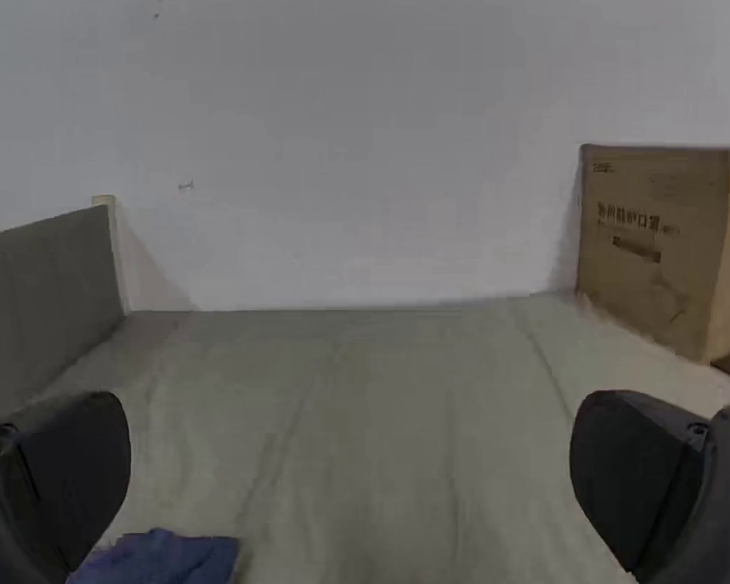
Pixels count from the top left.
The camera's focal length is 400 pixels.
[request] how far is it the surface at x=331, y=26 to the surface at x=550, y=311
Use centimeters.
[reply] Roughly 105.2 centimetres in a straight line.
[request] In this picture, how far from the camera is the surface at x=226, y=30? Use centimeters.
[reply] Roughly 93.3 centimetres.
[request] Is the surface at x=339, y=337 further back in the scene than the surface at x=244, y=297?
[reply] No
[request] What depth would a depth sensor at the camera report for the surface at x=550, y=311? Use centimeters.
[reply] 111.8 centimetres.
